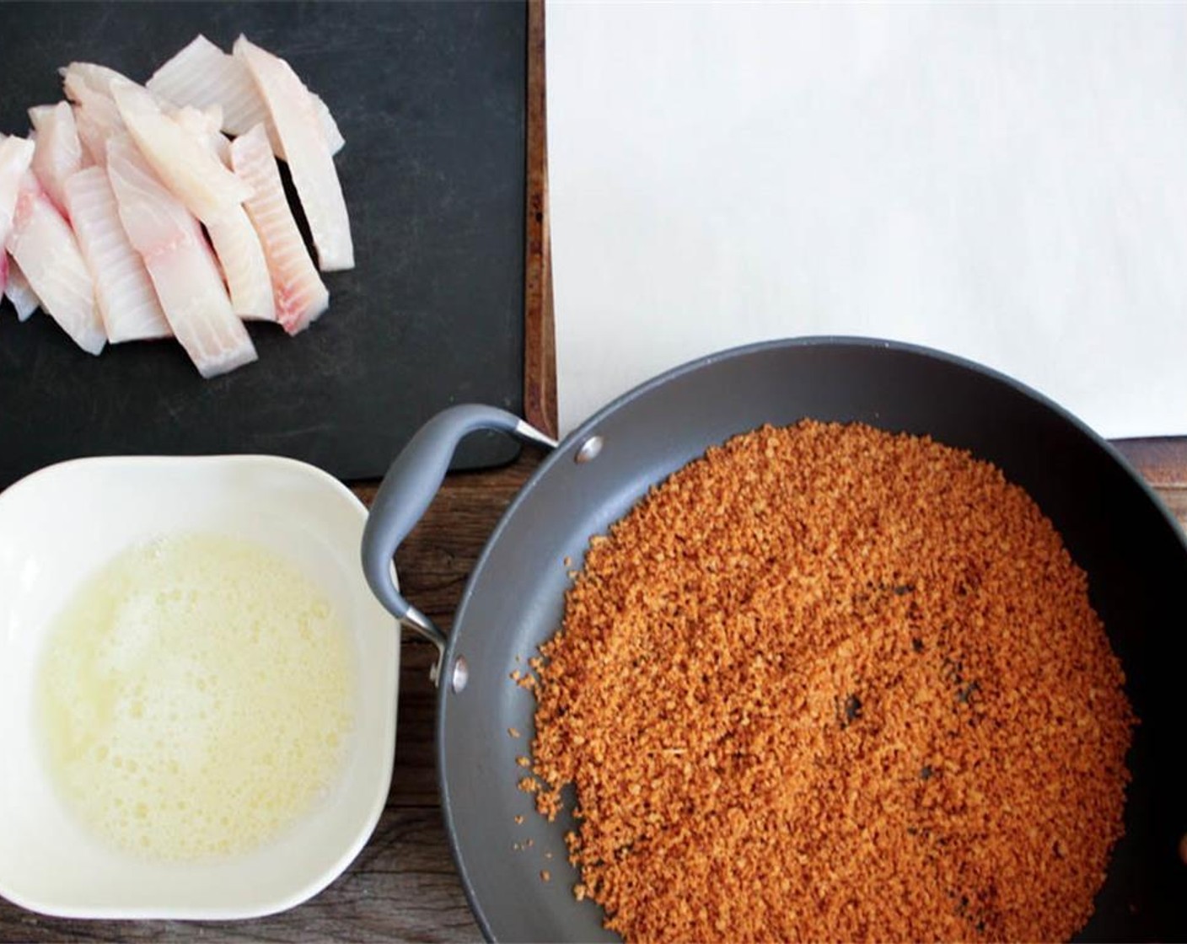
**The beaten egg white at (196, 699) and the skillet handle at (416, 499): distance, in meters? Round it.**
Close to 0.15 m.

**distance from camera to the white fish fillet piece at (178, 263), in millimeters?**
It's about 757 mm away.

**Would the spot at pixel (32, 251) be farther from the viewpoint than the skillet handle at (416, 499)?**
yes

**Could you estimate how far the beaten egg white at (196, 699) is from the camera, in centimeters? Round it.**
I'd say 71 cm.

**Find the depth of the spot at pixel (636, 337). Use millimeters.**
Looks like 782 mm.

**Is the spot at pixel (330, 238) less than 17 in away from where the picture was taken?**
no

